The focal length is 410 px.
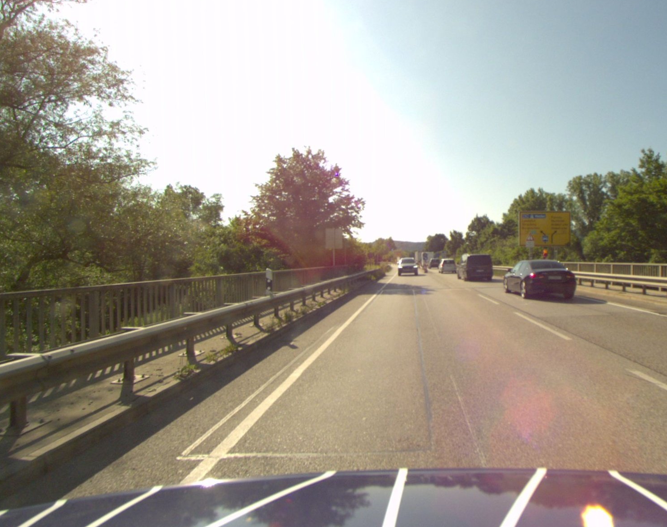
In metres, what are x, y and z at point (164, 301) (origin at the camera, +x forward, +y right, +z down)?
(8.00, -2.91, 0.68)

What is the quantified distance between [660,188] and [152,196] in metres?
26.7

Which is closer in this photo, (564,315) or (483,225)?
(564,315)

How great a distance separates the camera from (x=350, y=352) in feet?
24.6

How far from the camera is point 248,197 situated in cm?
3116

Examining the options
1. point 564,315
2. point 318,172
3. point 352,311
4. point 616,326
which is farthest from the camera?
point 318,172

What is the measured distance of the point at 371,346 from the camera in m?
7.86

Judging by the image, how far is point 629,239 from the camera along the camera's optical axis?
2259 cm

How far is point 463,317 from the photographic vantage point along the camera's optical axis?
35.3 ft

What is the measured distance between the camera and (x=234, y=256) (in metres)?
26.1

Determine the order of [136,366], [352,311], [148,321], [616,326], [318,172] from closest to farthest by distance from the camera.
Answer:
[136,366]
[148,321]
[616,326]
[352,311]
[318,172]

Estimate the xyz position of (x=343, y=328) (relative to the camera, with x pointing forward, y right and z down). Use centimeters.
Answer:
(1017, 34, 159)

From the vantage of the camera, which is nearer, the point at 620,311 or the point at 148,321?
the point at 148,321

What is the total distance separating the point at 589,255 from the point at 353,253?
1680 cm

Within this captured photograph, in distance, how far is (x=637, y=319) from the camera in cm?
913

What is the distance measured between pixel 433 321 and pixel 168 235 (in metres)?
6.95

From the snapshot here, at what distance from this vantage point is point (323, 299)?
15.6 meters

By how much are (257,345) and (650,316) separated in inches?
378

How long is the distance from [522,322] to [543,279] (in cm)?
393

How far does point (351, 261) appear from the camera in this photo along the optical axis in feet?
103

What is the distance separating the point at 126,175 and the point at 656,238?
25.8 m

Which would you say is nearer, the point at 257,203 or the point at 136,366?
the point at 136,366

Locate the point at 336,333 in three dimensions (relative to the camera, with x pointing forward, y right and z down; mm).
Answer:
(9521, 153, 1602)
